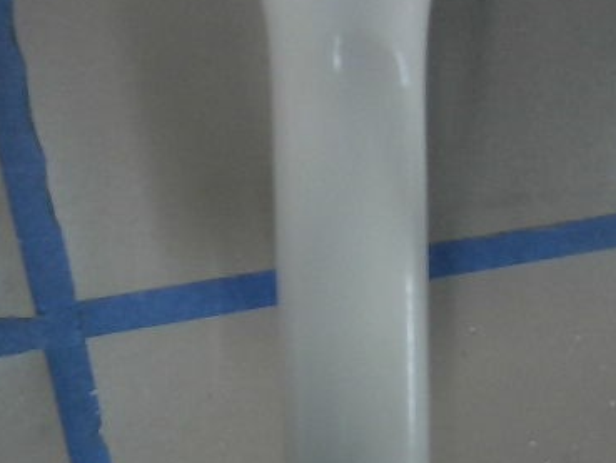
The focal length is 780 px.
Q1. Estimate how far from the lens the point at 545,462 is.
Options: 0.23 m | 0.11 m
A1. 0.23 m

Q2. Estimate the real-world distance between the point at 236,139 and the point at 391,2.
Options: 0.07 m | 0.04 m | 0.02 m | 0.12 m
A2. 0.07 m

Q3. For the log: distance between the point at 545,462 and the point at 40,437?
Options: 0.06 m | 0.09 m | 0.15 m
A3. 0.15 m

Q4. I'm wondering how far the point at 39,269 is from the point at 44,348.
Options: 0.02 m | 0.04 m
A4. 0.02 m

